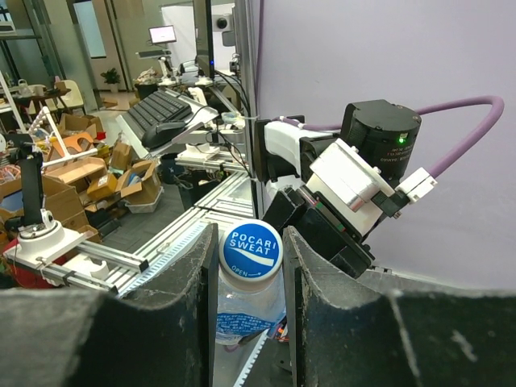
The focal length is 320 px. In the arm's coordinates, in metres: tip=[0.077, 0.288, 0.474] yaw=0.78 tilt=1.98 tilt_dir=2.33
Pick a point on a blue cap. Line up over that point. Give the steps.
Blue cap: at (251, 246)
Where the gripper would land: (252, 231)
Error right in the picture ≈ 0.000 m
Error up in the picture ≈ -0.011 m
Picture right, in the arm's axes = (cos(yaw), sin(yaw)) = (cos(0.78), sin(0.78)) = (0.711, 0.703)
Picture up, in the arm's axes = (-sin(yaw), cos(yaw)) = (-0.703, 0.711)
Move = error right × picture right + error up × picture up = 0.000 × (0.711, 0.703) + (-0.011) × (-0.703, 0.711) = (0.008, -0.008) m
Target = tip + move = (0.077, 0.288) + (0.008, -0.008) = (0.085, 0.280) m
Length of the move = √(0.008² + (-0.008)²) = 0.011 m
Lined up already (within 0.02 m)? 0.011 < 0.02, so yes
